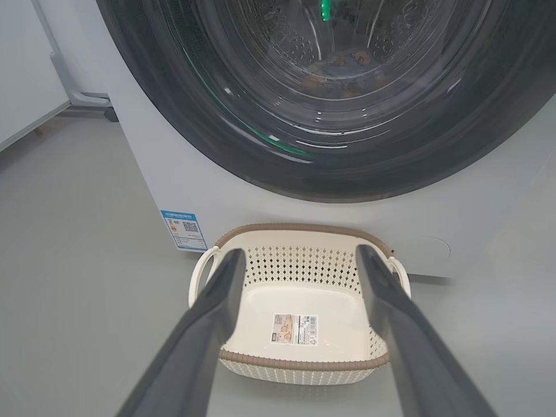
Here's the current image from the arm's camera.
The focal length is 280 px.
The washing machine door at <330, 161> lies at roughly 0.342m from the camera.
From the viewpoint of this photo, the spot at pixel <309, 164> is 0.348m away.
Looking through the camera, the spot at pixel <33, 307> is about 0.454m away.
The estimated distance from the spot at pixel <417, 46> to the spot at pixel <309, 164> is 0.168m.
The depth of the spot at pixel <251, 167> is 0.361m.
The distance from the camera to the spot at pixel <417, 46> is 0.290m.
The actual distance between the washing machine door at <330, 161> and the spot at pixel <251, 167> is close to 0.098m.
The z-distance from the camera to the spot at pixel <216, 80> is 0.319m.
